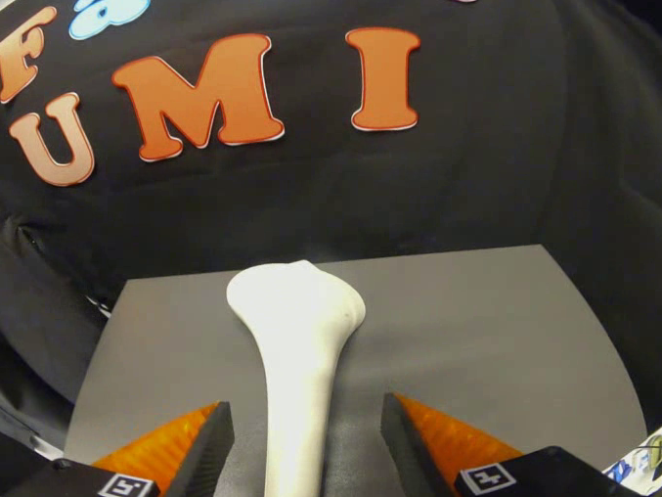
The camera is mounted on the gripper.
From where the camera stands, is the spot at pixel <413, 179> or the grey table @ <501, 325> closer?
the grey table @ <501, 325>
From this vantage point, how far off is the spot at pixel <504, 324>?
26.4 centimetres
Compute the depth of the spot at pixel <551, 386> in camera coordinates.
20.0 centimetres
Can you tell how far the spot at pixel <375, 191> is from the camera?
87.4 centimetres
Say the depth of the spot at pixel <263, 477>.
15.8 centimetres
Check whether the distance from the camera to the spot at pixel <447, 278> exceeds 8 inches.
yes
